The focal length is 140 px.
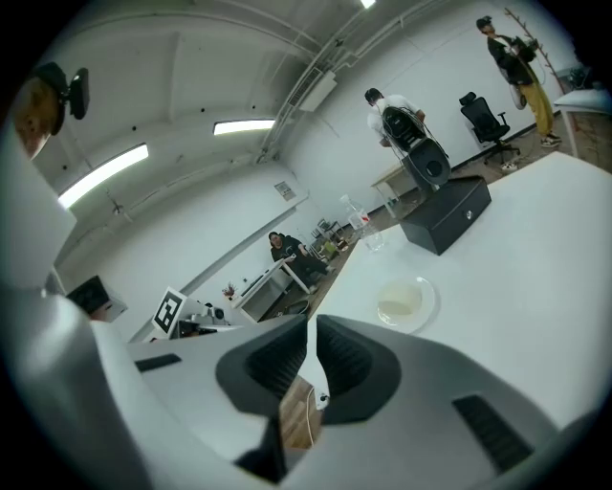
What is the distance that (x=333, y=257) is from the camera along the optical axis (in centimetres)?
297.3

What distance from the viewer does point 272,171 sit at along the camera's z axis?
3.533 metres

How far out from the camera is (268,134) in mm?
2587

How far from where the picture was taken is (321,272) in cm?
252.4

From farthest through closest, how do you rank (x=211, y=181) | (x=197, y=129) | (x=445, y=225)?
(x=211, y=181)
(x=197, y=129)
(x=445, y=225)

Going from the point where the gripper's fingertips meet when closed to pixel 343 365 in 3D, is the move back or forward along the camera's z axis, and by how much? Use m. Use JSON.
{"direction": "back", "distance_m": 0.034}

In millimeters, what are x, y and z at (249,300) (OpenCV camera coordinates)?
(-1159, 1071, 2513)

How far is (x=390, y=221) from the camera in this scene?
2405 millimetres

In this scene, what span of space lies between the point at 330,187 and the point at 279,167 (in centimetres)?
151.8

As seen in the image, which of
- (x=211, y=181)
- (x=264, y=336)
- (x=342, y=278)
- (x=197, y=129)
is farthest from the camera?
(x=211, y=181)

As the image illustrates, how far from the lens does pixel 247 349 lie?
5.5 cm

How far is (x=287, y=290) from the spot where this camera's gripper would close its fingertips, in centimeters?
306.1

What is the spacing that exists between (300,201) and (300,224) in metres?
0.662

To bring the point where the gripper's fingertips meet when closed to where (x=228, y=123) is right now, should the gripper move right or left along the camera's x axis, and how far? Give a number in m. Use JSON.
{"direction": "left", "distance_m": 1.156}

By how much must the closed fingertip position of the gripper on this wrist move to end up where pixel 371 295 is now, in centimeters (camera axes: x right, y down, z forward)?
(16.3, 7.8, 23.9)

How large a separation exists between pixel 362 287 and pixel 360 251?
233 mm

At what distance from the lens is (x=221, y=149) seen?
2.342m

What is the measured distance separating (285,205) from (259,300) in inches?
88.35

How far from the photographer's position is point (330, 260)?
2936mm

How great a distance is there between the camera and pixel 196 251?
2.194 m

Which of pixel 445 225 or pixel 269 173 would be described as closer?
pixel 445 225

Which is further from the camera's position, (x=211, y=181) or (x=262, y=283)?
(x=211, y=181)

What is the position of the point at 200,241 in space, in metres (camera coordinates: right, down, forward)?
(-2.004, -0.047, 2.267)

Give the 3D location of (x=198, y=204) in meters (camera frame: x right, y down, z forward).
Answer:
(-2.202, -0.783, 2.381)

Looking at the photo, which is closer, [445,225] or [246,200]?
[445,225]

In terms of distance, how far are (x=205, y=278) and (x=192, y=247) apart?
59.1 cm

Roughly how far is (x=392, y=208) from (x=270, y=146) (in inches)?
124.64
